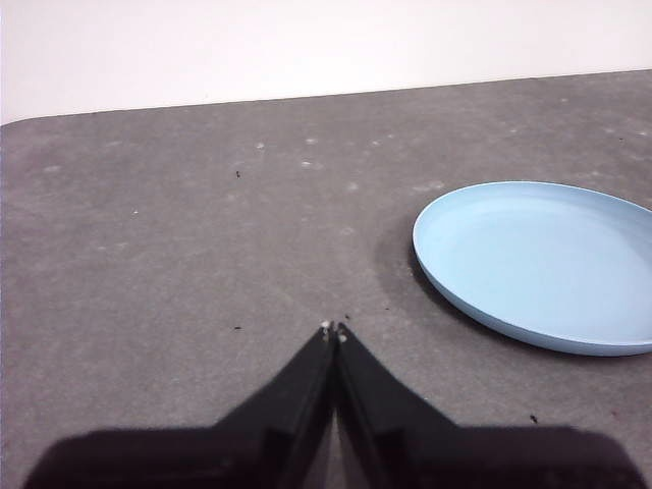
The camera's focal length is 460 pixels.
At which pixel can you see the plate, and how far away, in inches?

x=540, y=265, 13.7 inches

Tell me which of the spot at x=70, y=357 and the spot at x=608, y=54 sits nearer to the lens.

spot at x=70, y=357

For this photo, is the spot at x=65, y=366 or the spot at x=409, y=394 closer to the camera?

spot at x=409, y=394

